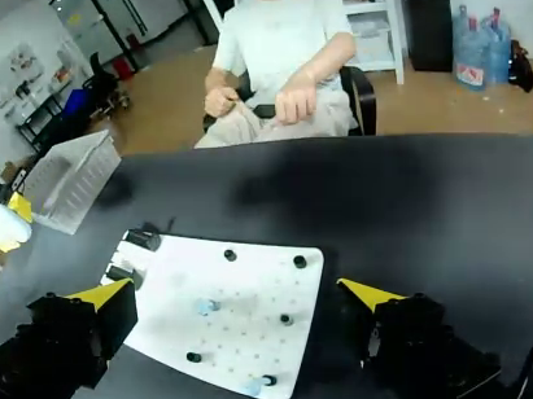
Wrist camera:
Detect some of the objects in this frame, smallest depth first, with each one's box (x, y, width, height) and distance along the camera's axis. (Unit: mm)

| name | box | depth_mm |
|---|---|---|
| white storage box | [23, 131, 98, 103] | 697 |
| black office chair | [202, 66, 174, 70] | 761 |
| white storage box | [350, 18, 42, 47] | 1517 |
| black office chair | [83, 53, 36, 60] | 3065 |

